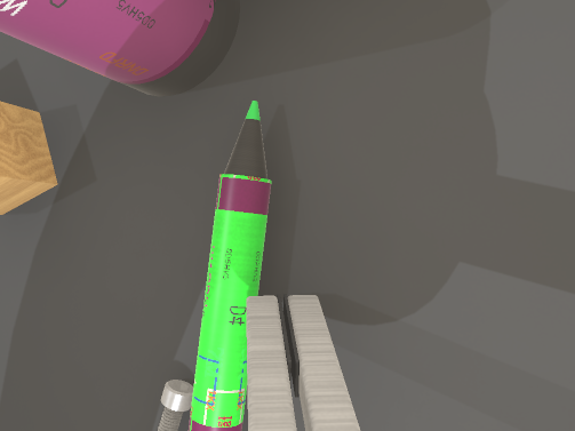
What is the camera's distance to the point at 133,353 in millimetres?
170

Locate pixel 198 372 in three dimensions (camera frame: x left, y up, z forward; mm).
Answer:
(25, -43, 145)

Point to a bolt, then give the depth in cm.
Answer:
(169, 423), 15.5 cm

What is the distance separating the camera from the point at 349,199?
14.6 centimetres

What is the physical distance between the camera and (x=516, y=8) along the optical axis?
133mm

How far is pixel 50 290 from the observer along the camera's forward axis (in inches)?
7.25

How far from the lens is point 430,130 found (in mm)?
139

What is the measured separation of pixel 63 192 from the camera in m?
0.18

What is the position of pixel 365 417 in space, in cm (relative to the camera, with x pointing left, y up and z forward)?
(-2.1, -5.4, 14.1)

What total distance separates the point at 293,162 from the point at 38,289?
4.21 inches

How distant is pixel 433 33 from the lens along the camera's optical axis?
0.14m

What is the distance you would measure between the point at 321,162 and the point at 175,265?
0.06 meters

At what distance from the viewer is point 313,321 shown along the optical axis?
0.13 m

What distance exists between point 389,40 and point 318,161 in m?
0.04

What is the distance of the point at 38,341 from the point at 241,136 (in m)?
0.11

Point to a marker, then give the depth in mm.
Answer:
(229, 305), 142 mm
